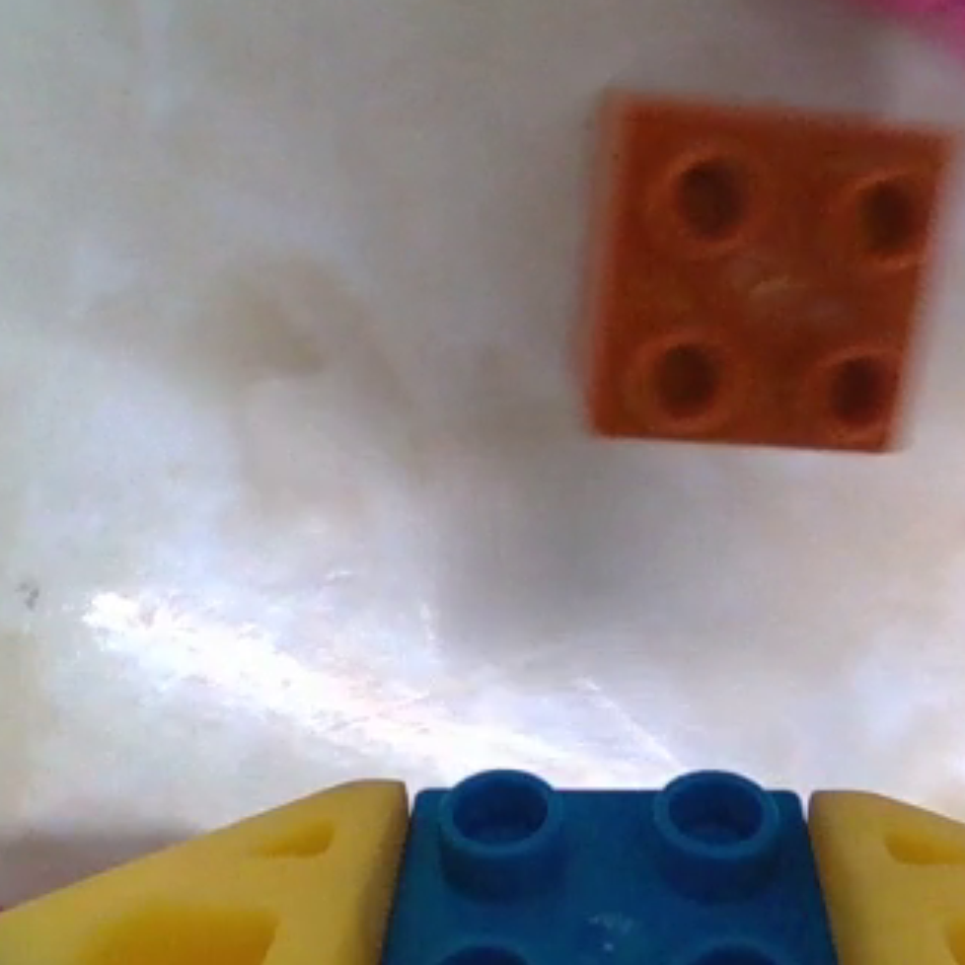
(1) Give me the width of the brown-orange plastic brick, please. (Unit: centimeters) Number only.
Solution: 3
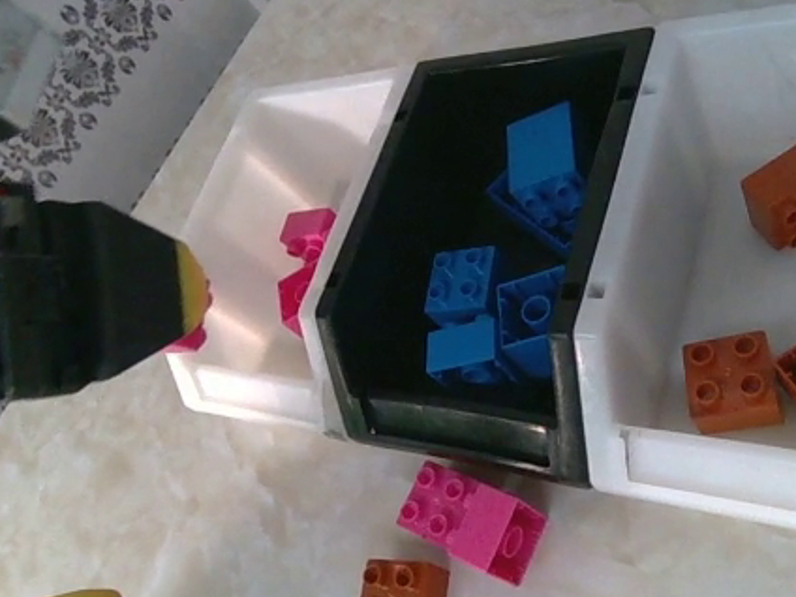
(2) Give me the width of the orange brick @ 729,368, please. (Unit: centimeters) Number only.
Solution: 3
